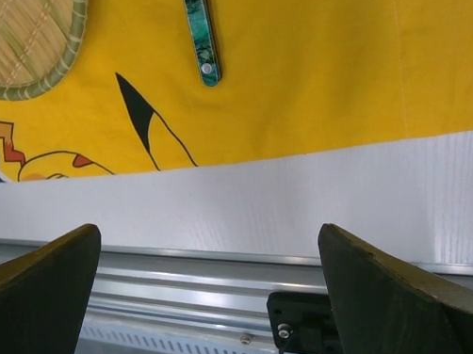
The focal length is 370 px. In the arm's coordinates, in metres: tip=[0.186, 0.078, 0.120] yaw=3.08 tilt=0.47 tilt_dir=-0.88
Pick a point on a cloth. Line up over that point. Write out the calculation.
Cloth: pixel (350, 48)
Going straight down, the gripper lands at: (266, 128)
Gap right in the image ≈ 0.043 m
Gap up in the image ≈ 0.054 m
Image right, in the arm's axes = (cos(yaw), sin(yaw)) = (cos(3.08), sin(3.08)) = (-0.998, 0.062)
Image up, in the arm's axes = (-sin(yaw), cos(yaw)) = (-0.062, -0.998)
Move = gap right × image right + gap up × image up = 0.043 × (-0.998, 0.062) + 0.054 × (-0.062, -0.998) = (-0.046, -0.051) m
Target = tip + move = (0.186, 0.078) + (-0.046, -0.051) = (0.140, 0.027) m
Distance to move = √((-0.046)² + (-0.051)²) = 0.069 m
Already lined up (within 0.02 m)? 0.069 ≥ 0.02, so no
